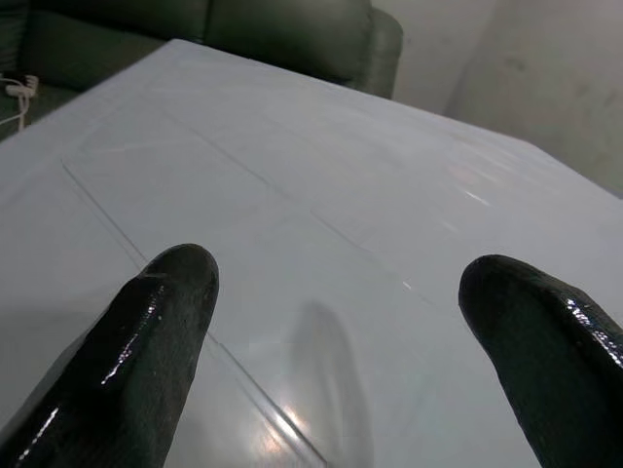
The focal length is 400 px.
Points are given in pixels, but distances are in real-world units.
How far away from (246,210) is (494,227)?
0.719 feet

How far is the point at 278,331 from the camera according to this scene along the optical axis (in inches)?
6.23

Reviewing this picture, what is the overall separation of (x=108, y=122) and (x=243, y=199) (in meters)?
0.123

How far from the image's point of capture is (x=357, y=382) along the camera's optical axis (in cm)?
14.9

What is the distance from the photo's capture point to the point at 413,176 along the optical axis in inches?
15.25

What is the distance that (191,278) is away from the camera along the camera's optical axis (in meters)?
0.083

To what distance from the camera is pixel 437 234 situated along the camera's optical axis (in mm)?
288

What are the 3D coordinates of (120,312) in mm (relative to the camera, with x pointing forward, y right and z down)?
(65, -33, 13)

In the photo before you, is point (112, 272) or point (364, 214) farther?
point (364, 214)

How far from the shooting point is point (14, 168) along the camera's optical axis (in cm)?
19.2

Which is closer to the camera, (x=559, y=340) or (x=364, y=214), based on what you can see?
(x=559, y=340)

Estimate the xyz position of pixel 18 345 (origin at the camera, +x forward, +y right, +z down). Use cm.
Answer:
(11.7, -9.0, 3.3)

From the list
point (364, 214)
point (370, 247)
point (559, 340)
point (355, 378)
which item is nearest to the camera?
point (559, 340)

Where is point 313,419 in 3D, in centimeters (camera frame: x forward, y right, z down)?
(13.0, -0.1, 6.1)

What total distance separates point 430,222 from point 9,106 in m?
0.976

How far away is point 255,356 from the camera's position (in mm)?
143

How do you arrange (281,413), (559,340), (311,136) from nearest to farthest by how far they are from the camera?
(559,340) < (281,413) < (311,136)

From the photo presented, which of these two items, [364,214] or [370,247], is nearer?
[370,247]

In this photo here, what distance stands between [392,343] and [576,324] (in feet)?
0.369

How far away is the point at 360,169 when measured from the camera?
1.180 feet

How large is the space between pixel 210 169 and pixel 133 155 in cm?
4.8

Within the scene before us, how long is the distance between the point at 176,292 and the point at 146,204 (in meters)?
0.146

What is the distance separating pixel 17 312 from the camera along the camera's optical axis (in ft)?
0.414
